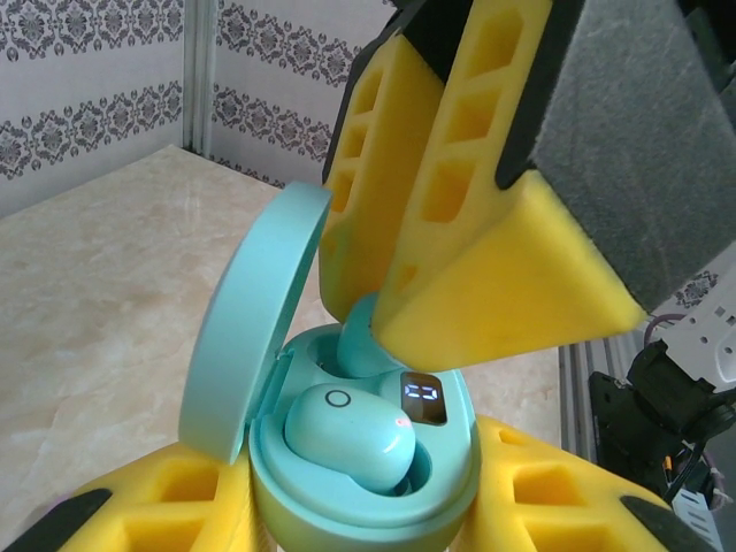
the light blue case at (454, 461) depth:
7.9 centimetres.
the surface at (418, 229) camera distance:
7.4 centimetres.
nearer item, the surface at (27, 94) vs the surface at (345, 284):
The surface at (345, 284).
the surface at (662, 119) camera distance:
6.1 centimetres.
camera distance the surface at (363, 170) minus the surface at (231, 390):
3.0 centimetres.
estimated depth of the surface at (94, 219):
58.7 centimetres.
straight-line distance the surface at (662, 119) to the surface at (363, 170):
5.5 centimetres.
